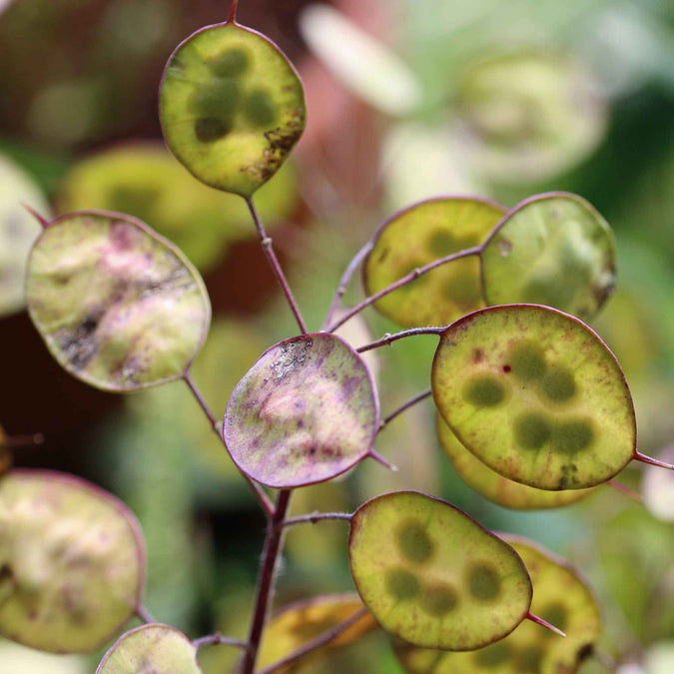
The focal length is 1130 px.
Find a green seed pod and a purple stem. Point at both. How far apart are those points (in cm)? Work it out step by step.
Green seed pod: at (535, 396), depth: about 19.7 cm
Purple stem: at (402, 282), depth: about 22.0 cm
Gap in the image plane: about 3.0 cm
Depth gap = 22.0 - 19.7 = 2.3 cm
Straight-line distance = sqrt(gap in the image plane^2 + depth gap^2) = sqrt(3.0^2 + 2.3^2) = 3.8 cm
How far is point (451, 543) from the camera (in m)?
0.197
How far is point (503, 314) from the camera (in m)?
0.192
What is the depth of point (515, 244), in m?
0.221
